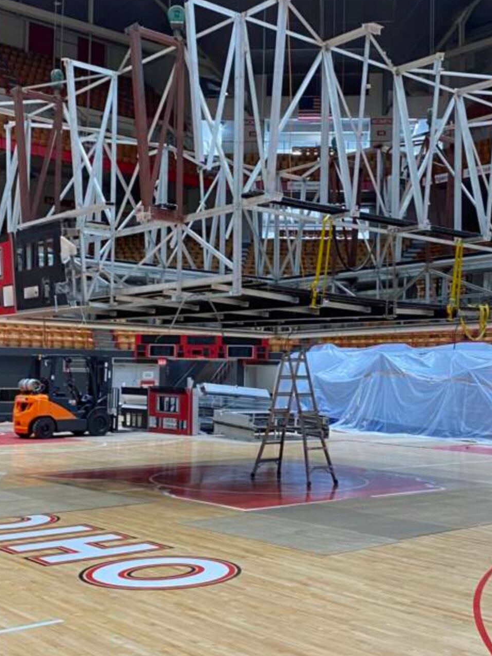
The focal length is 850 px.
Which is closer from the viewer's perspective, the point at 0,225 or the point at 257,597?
the point at 257,597

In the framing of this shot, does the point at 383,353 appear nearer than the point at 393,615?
No

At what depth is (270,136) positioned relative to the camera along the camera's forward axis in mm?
8139

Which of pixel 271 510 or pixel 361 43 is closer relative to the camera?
pixel 271 510

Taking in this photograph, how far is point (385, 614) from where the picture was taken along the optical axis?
229 inches

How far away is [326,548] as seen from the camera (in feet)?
26.7

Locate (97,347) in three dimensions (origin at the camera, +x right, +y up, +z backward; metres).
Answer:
(-5.14, -0.67, -29.45)

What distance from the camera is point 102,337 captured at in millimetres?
29928

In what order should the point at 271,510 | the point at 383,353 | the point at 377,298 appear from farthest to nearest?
the point at 383,353
the point at 377,298
the point at 271,510

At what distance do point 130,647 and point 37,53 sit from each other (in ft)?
117

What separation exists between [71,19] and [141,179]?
27936mm

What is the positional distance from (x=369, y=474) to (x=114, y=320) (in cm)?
502

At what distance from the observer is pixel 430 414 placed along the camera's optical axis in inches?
919

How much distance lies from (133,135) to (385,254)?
26.6 meters

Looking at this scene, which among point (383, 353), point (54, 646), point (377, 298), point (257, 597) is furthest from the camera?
point (383, 353)

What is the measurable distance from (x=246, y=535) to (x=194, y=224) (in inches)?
564

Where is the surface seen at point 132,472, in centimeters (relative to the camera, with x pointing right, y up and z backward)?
(-187, -240, -1409)

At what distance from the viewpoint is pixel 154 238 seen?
38.1 feet

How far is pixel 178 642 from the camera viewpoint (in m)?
5.08

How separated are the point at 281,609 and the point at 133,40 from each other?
5.78 m

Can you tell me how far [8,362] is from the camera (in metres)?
26.5

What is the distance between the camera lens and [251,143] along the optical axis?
35505 mm

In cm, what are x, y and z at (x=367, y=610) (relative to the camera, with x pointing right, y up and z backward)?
(85, -198, -594)
